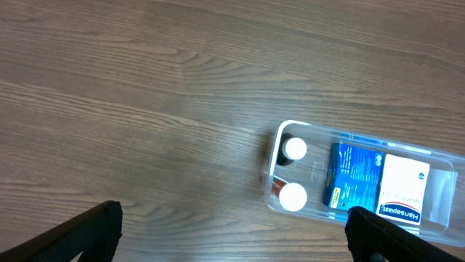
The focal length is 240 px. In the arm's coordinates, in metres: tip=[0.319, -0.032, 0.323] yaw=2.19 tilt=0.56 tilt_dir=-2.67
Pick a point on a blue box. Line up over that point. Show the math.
Blue box: at (356, 163)
Where the gripper would land: (215, 168)
Offset right in the image ~ 0.242 m
Offset up in the image ~ 0.010 m
Image right, in the arm's axes = (cos(yaw), sin(yaw)) = (cos(2.19), sin(2.19)) = (-0.580, 0.814)
Image up, in the arm's axes = (-sin(yaw), cos(yaw)) = (-0.814, -0.580)
Move = offset right * image right + offset up * image up = 0.242 * (-0.580, 0.814) + 0.010 * (-0.814, -0.580) = (-0.148, 0.191) m
New position = tip + move = (0.319, -0.032) + (-0.148, 0.191) = (0.171, 0.159) m
Length of the move = sqrt((-0.148)**2 + 0.191**2) = 0.242 m
Lined up before the move (within 0.02 m)? 0.242 >= 0.02, so no
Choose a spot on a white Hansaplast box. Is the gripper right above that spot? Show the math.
White Hansaplast box: at (404, 178)
Where the gripper would land: (215, 168)
Offset right in the image ~ 0.323 m
Offset up in the image ~ -0.015 m
Image right, in the arm's axes = (cos(yaw), sin(yaw)) = (cos(2.19), sin(2.19)) = (-0.580, 0.814)
Image up, in the arm's axes = (-sin(yaw), cos(yaw)) = (-0.814, -0.580)
Move = offset right * image right + offset up * image up = 0.323 * (-0.580, 0.814) + (-0.015) * (-0.814, -0.580) = (-0.175, 0.272) m
New position = tip + move = (0.319, -0.032) + (-0.175, 0.272) = (0.144, 0.240) m
Length of the move = sqrt((-0.175)**2 + 0.272**2) = 0.323 m
Lined up (within 0.02 m)? 0.323 >= 0.02, so no
